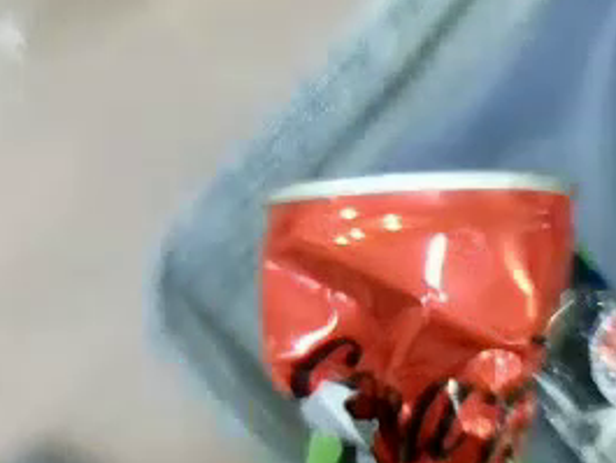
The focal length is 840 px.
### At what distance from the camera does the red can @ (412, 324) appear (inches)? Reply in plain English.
Seen from the camera, the red can @ (412, 324) lies at a depth of 4.7 in.

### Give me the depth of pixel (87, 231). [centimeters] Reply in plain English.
The depth of pixel (87, 231) is 34.4 cm.

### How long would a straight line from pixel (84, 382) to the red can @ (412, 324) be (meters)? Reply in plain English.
The distance from pixel (84, 382) to the red can @ (412, 324) is 0.252 m.

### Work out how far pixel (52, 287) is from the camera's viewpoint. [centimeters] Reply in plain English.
The depth of pixel (52, 287) is 34.4 cm.

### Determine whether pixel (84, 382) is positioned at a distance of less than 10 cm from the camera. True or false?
False.

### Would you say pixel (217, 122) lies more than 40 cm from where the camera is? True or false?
False.

